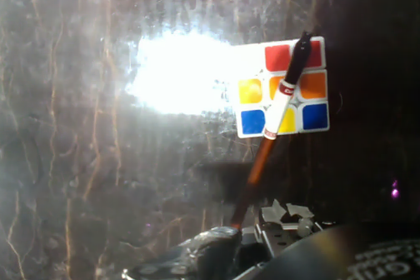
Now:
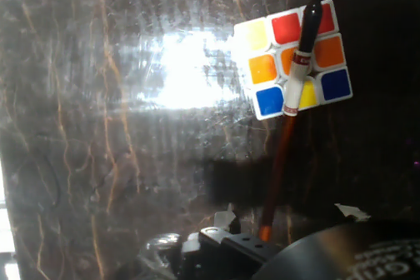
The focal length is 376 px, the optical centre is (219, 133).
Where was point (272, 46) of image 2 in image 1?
[262, 71]
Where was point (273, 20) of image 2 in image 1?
[266, 48]
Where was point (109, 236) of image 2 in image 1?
[82, 221]
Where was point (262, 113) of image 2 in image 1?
[244, 132]
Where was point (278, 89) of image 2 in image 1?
[262, 112]
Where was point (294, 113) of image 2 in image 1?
[273, 137]
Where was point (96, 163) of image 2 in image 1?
[80, 151]
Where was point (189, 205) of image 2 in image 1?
[163, 204]
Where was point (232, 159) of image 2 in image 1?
[211, 167]
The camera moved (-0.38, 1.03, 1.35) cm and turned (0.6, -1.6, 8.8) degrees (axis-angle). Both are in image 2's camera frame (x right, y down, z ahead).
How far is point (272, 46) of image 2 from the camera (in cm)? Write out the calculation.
Same point in image 1: (262, 71)
Lens distortion: small
With the camera's turn undone = (262, 71) rotated by (-0.6, 1.6, -8.8) degrees = (263, 68)
Disparity in y = 68 - 46 = 22 px
Pixels from centre = 68 - 133 = -65 px
Depth = (focal length * move down - pixels from centre * move ahead) / disparity = (376 * 1.03 - (-65) * 1.35) / 22 = (387.28 - (-87.75)) / 22 = 475.03 / 22 = 21.6 cm
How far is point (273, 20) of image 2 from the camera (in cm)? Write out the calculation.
Same point in image 1: (266, 48)
Lens distortion: small
With the camera's turn undone = (266, 48) rotated by (-0.6, 1.6, -8.8) degrees = (263, 45)
Disparity in y = 45 - 20 = 25 px
Pixels from centre = 45 - 133 = -88 px
Depth = (focal length * move down - pixels from centre * move ahead) / disparity = (376 * 1.03 - (-88) * 1.35) / 25 = (387.28 - (-118.8)) / 25 = 506.08 / 25 = 20.2 cm
